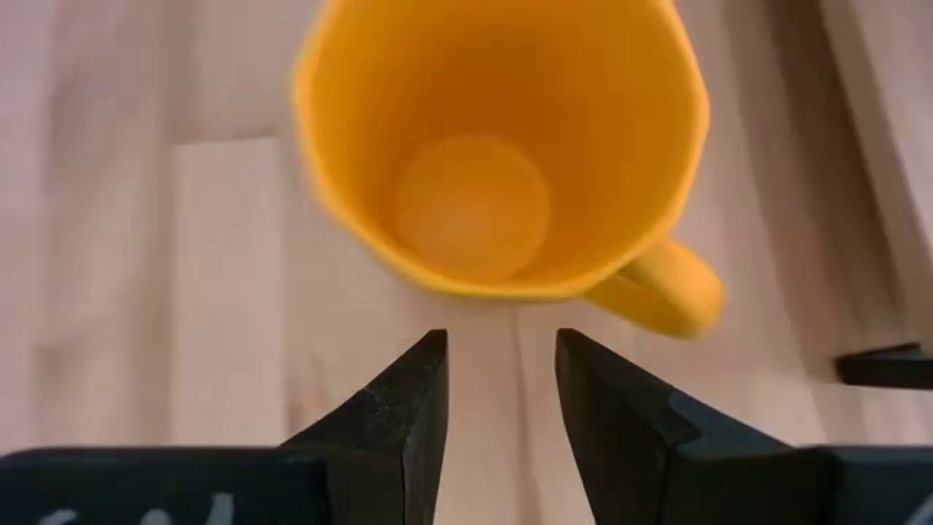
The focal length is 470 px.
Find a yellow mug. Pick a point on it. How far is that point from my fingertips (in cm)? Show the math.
Where the fingertips would meet: pixel (510, 344), depth ≈ 10.9 cm
Yellow mug: pixel (529, 216), depth ≈ 17.9 cm
Ahead = object depth - fingertip depth = 17.9 - 10.9 = 7.0 cm
Right of the fingertips ≈ 1.4 cm
Down from the fingertips ≈ -3.7 cm
Distance = √(ahead² + right² + down²) = √(7.0² + 1.4² + (-3.7)²) = 8.0 cm
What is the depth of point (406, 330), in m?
0.183
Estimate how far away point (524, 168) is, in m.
0.182
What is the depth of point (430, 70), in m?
0.140
